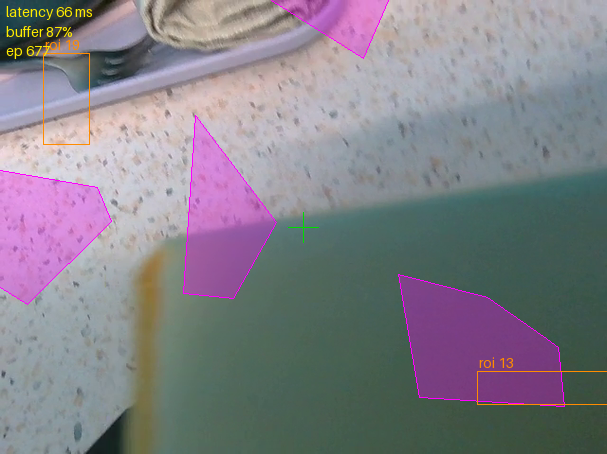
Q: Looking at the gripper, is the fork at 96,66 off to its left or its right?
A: left
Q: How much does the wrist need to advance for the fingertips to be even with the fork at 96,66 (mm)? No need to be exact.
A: 120
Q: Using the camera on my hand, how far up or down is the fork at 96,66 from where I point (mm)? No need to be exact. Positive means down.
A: -62
